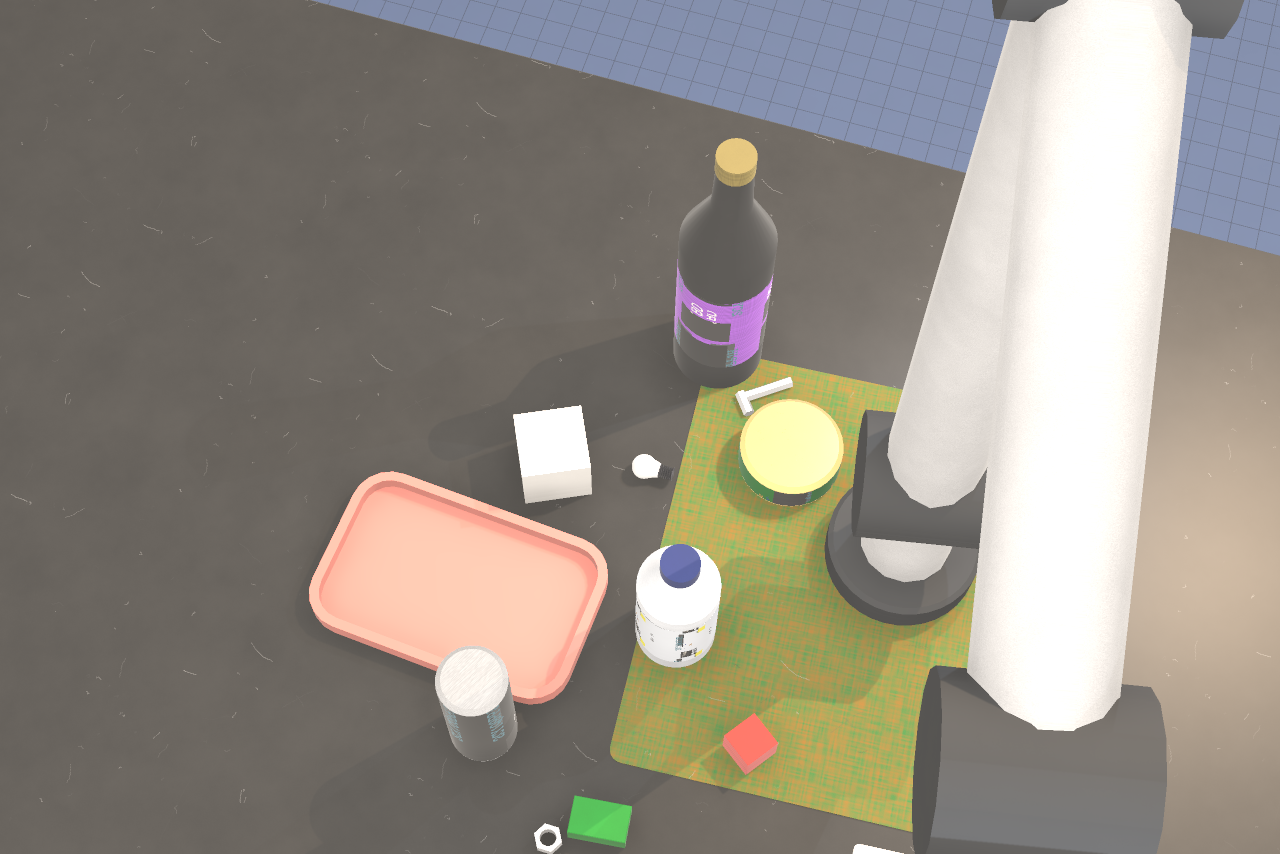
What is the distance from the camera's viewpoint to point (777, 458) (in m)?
1.522

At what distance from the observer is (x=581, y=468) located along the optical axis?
4.906ft

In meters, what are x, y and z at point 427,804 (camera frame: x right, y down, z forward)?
(-0.164, 0.291, 1.437)

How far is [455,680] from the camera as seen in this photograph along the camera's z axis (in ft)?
4.396

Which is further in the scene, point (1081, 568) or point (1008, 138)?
point (1008, 138)

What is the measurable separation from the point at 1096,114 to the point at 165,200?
1.045 meters

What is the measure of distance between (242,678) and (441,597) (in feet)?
0.553

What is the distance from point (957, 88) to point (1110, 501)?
171.5 centimetres

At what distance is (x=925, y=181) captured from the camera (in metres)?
1.676

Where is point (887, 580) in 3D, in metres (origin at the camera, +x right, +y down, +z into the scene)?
(0.196, 0.122, 1.478)

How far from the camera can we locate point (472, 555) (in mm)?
1520

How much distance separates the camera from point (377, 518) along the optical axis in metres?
1.533

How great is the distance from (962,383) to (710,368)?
15.90 inches

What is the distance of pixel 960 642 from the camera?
1.494 meters

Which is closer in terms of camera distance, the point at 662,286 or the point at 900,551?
the point at 900,551

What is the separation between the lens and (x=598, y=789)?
4.735 feet

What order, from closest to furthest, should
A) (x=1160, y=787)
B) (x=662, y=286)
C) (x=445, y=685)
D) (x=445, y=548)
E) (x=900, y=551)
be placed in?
(x=1160, y=787) < (x=445, y=685) < (x=900, y=551) < (x=445, y=548) < (x=662, y=286)
